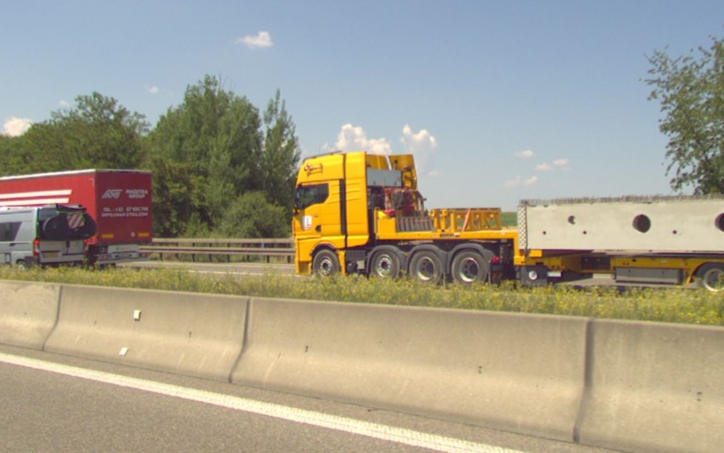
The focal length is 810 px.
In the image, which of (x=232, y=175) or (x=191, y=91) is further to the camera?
(x=191, y=91)

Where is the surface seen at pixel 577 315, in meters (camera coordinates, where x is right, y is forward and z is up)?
(1.76, 6.68, -0.71)

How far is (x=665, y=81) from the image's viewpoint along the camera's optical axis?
3184 centimetres

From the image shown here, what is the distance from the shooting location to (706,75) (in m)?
33.1

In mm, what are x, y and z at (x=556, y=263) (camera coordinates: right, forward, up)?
(4537, 19049, -832)

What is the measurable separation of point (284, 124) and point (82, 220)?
4428 centimetres

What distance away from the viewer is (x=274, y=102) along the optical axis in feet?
226

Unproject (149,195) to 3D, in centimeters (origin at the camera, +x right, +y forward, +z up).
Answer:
(-860, 3236, 122)

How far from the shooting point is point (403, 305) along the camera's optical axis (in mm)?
7825

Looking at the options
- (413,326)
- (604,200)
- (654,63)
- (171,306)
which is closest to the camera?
(413,326)

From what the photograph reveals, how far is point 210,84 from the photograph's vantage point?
6668 centimetres

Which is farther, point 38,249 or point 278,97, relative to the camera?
point 278,97

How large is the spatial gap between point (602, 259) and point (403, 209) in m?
6.21

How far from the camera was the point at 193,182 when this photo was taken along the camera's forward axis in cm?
6168

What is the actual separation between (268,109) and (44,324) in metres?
59.4

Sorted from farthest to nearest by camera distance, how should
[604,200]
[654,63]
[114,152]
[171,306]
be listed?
[114,152], [654,63], [604,200], [171,306]

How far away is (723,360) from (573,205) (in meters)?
13.8

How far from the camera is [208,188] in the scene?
62.4m

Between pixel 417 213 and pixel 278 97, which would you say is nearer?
pixel 417 213

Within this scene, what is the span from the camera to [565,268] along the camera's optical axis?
18898 mm

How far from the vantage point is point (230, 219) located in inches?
2303

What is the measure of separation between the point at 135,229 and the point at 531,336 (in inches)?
1103

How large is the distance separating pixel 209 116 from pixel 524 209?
51.6 m
